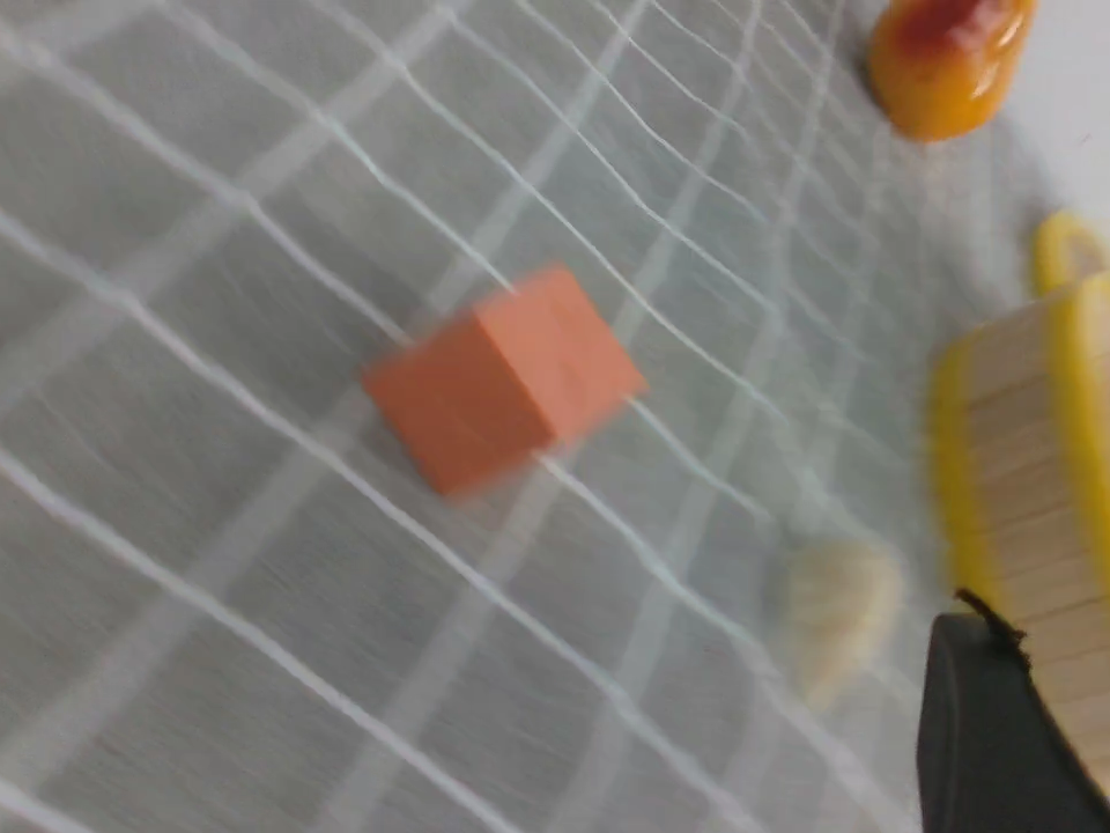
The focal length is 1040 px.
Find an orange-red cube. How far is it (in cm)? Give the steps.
Location: (505, 382)
Edge pixels: (406, 448), (603, 321)
Apparent size = sqrt((603 - 406)^2 + (448 - 321)^2) = 234 px
Actual size ≈ 4.9 cm
Depth = focal length * actual size / apparent size = 1040 * 4.9 / 234 = 21.8 cm
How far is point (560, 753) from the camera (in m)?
0.234
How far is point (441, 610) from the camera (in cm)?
21.7
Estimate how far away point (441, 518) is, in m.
0.226
